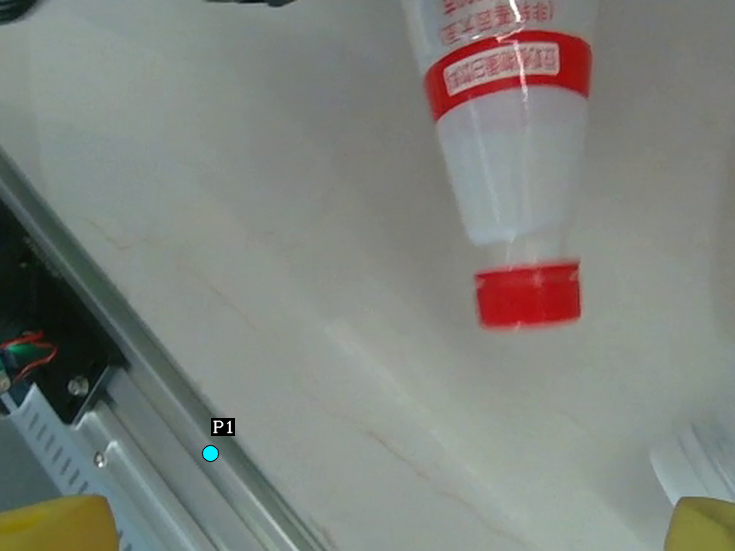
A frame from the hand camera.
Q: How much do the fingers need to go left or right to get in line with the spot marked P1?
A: It's 0.11 meters left.
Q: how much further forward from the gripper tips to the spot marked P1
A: Still 0.20 meters.
